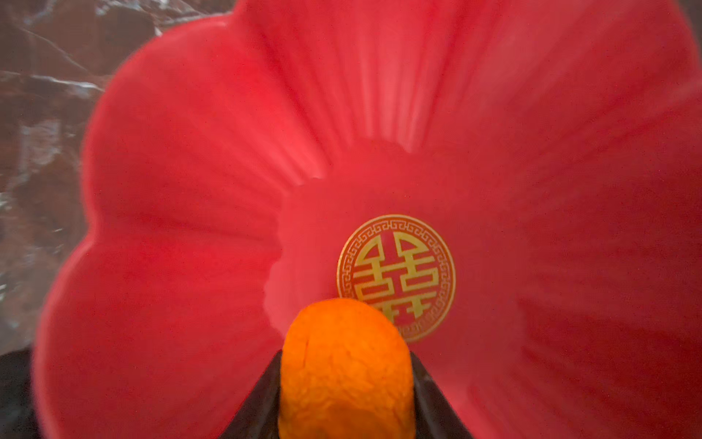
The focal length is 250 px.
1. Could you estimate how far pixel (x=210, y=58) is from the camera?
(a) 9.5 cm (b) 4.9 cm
a
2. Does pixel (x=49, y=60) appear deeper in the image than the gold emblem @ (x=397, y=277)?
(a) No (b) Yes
b
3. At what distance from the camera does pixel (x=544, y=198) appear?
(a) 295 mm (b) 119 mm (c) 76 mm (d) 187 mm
b
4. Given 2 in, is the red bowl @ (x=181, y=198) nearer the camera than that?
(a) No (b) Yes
a
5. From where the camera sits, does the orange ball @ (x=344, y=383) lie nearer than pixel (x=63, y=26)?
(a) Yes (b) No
a
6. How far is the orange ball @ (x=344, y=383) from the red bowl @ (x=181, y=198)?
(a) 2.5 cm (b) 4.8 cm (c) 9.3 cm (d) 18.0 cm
c
